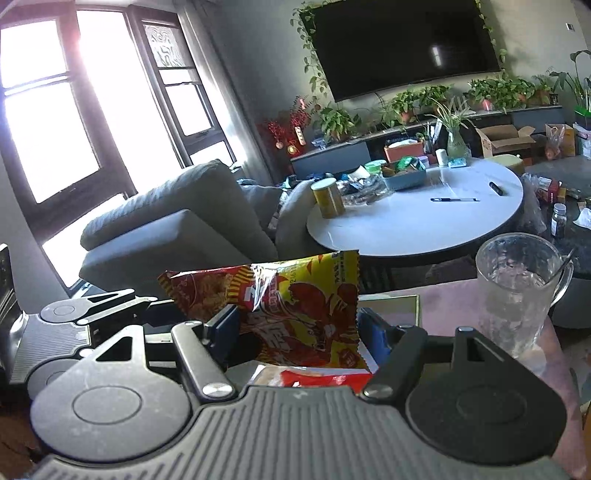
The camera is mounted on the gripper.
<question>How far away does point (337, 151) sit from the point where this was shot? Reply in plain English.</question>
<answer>Around 2135mm.</answer>
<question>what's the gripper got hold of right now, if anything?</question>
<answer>a red and yellow snack packet</answer>
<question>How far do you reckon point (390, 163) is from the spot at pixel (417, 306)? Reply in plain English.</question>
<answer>roughly 930mm</answer>
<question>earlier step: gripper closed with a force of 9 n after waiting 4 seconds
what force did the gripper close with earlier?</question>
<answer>9 n</answer>
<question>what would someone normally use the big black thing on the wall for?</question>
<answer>watching shows or videos</answer>
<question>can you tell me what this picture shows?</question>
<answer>a gripper over a table in a living room, with a sofa by the windows, a cluttered white round table, and a wall-mounted tv above a row of plants.</answer>
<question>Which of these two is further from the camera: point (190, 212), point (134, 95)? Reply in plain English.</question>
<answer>My answer is point (134, 95).</answer>
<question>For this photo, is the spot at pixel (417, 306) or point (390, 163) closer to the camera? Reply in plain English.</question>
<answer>Pretty sure it's the spot at pixel (417, 306).</answer>
